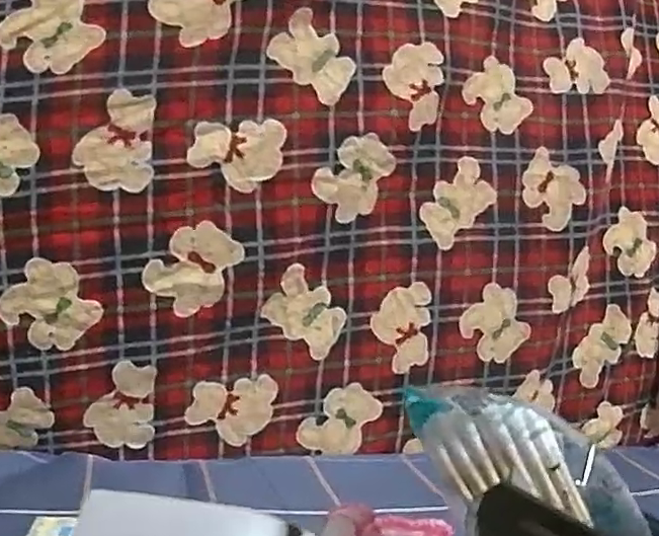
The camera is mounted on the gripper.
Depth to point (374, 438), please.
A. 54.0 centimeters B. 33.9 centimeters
A. 54.0 centimeters

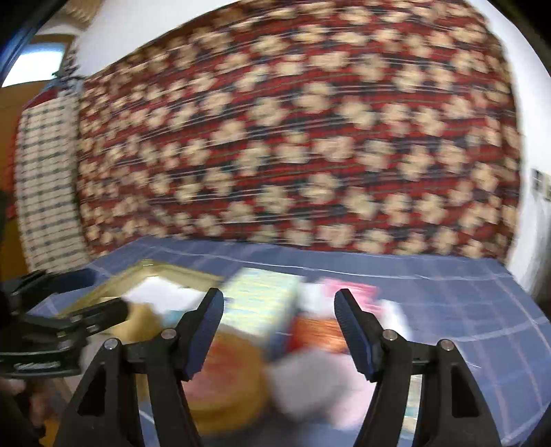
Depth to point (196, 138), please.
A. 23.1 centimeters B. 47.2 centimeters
B. 47.2 centimeters

